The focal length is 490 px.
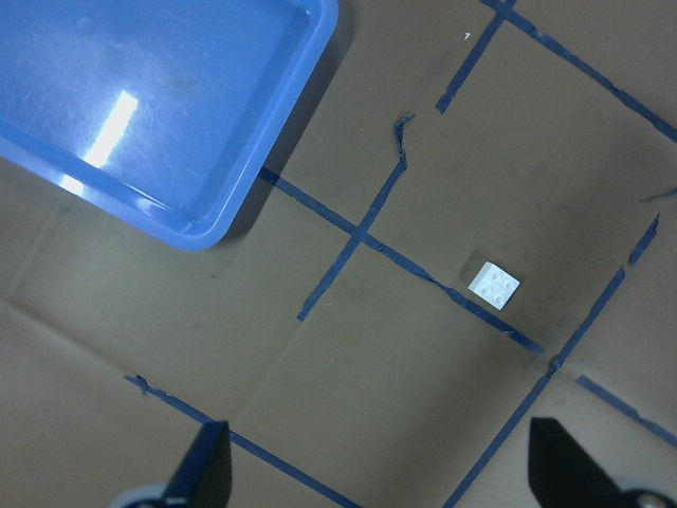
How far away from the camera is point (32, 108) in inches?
17.34

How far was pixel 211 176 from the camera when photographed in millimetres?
453

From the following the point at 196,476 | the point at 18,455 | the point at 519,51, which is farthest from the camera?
the point at 18,455

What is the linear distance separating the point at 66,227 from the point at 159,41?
0.19 meters

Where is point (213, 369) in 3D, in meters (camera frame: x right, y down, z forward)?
(-0.129, 0.117, 0.480)

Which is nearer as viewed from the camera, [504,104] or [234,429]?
[504,104]

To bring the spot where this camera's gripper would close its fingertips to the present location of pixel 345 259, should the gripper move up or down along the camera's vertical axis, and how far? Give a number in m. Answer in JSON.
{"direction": "up", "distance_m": 0.051}

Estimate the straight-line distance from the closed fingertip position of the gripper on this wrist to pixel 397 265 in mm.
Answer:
316

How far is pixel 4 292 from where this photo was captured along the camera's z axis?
466 mm

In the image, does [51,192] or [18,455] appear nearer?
[51,192]

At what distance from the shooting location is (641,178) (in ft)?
1.52

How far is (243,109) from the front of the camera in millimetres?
445

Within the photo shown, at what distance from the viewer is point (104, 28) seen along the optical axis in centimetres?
43.2

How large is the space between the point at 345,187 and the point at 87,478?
39.3 centimetres

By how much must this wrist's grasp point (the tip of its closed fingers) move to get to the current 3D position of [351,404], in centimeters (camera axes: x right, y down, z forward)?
(-0.4, 9.4, 32.9)

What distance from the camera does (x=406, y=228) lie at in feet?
1.52

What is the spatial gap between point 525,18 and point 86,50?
39.4cm

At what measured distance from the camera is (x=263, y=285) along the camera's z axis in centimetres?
46.9

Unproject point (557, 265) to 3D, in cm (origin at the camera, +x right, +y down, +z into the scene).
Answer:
(20.6, 1.4, 47.3)

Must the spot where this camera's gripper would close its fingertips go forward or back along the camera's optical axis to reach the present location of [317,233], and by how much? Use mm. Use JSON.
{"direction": "forward", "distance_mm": 303}

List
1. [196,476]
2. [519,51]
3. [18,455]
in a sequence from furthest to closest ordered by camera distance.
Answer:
[18,455] → [519,51] → [196,476]

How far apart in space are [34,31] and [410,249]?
1.285ft

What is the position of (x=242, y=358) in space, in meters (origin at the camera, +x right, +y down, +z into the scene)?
(-0.100, 0.106, 0.479)

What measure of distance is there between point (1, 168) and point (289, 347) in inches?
12.38

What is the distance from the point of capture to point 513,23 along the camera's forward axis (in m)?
0.44

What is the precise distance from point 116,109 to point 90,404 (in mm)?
287

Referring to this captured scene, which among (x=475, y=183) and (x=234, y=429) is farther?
(x=234, y=429)
